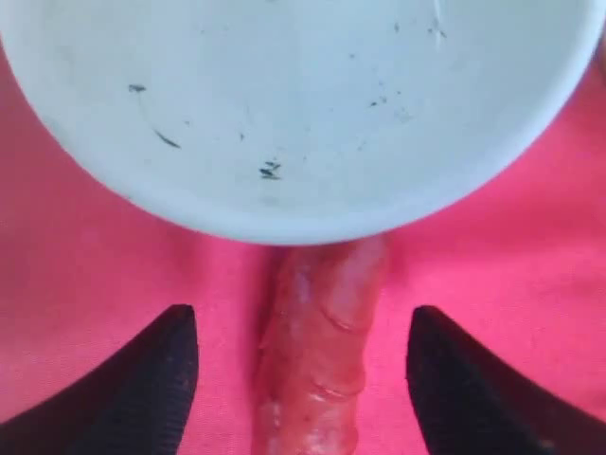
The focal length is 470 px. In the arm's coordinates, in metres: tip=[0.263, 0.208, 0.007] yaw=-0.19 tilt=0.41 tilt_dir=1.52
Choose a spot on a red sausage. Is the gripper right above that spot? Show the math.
Red sausage: at (310, 378)
Going straight down, the gripper lands at: (307, 339)
Offset right in the image ≈ 0.001 m
Offset up in the image ≈ -0.008 m
Image right, in the arm's axes = (cos(yaw), sin(yaw)) = (cos(-0.19), sin(-0.19)) = (0.982, -0.189)
Image up, in the arm's axes = (-sin(yaw), cos(yaw)) = (0.189, 0.982)
Move = offset right × image right + offset up × image up = 0.001 × (0.982, -0.189) + (-0.008) × (0.189, 0.982) = (-0.001, -0.008) m
New position = tip + move = (0.263, 0.208) + (-0.001, -0.008) = (0.262, 0.200) m
Length of the move = √((-0.001)² + (-0.008)²) = 0.008 m
Lined up (within 0.02 m)? 0.008 < 0.02, so yes
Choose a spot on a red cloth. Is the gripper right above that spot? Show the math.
Red cloth: at (509, 261)
Going straight down, the gripper lands at: (307, 339)
Offset right in the image ≈ 0.059 m
Offset up in the image ≈ 0.020 m
Image right, in the arm's axes = (cos(yaw), sin(yaw)) = (cos(-0.19), sin(-0.19)) = (0.982, -0.189)
Image up, in the arm's axes = (-sin(yaw), cos(yaw)) = (0.189, 0.982)
Move = offset right × image right + offset up × image up = 0.059 × (0.982, -0.189) + 0.020 × (0.189, 0.982) = (0.062, 0.008) m
New position = tip + move = (0.263, 0.208) + (0.062, 0.008) = (0.325, 0.216) m
Length of the move = √(0.062² + 0.008²) = 0.063 m
Lined up (within 0.02 m)? 0.063 ≥ 0.02, so no
